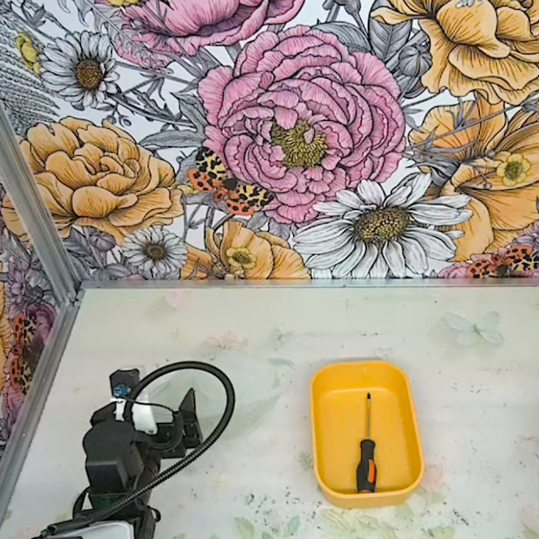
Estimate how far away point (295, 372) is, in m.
1.104
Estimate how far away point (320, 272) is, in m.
1.268
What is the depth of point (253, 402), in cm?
106.6
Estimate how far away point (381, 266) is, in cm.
125.7
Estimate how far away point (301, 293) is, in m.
1.260
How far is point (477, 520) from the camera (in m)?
0.925
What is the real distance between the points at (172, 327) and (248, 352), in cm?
16.0
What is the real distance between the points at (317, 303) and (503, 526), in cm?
54.9
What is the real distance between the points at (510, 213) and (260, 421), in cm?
59.9
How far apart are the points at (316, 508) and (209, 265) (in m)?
0.566
